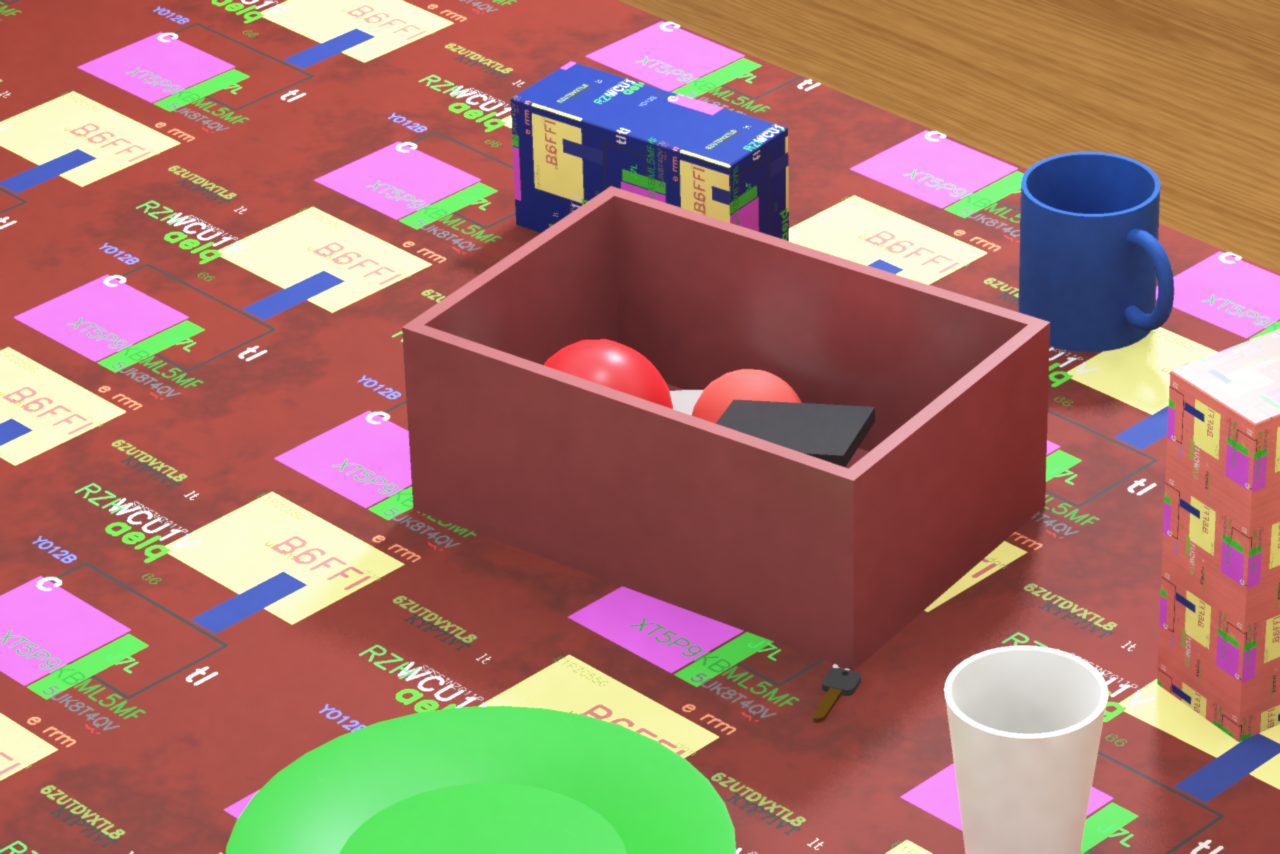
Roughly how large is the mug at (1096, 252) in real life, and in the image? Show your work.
Real size ~ 12.4 cm
Opposite edges: (1096, 152), (1096, 351)
Apparent size = 351 - 152 = 199 px
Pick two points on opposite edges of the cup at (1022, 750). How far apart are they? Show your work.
Real size ~ 7.1 cm
Opposite edges: (952, 750), (1097, 750)
Apparent size = 1097 - 952 = 145 px
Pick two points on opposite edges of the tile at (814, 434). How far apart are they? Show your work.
Real size ~ 7.2 cm
Opposite edges: (736, 430), (864, 437)
Apparent size = sqrt((864 - 736)**2 + (437 - 430)**2) = 128 px
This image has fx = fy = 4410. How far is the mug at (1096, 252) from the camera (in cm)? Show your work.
Depth = focal length * real size / apparent size = 4410 * 12.4 / 199 = 274.8 cm
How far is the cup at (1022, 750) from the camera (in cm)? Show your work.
Depth = focal length * real size / apparent size = 4410 * 7.1 / 145 = 215.9 cm
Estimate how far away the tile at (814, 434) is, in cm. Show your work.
Depth = focal length * real size / apparent size = 4410 * 7.2 / 128 = 248.1 cm
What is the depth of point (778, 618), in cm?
238.7
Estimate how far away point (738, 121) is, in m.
2.731
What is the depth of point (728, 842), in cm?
221.5
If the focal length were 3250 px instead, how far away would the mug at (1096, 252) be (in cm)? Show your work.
Depth = focal length * real size / apparent size = 3250 * 12.4 / 199 = 202.5 cm
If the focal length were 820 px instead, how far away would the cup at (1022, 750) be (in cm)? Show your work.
Depth = focal length * real size / apparent size = 820 * 7.1 / 145 = 40.2 cm
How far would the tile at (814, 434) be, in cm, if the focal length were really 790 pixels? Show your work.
Depth = focal length * real size / apparent size = 790 * 7.2 / 128 = 44.4 cm
